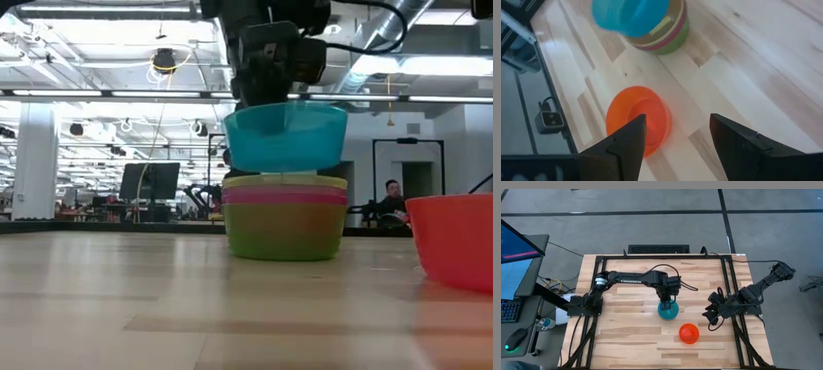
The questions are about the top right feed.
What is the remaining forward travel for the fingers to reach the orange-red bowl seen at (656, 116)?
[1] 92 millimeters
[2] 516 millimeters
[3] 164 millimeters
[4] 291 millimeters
3

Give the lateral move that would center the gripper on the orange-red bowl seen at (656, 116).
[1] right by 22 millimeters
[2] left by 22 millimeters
2

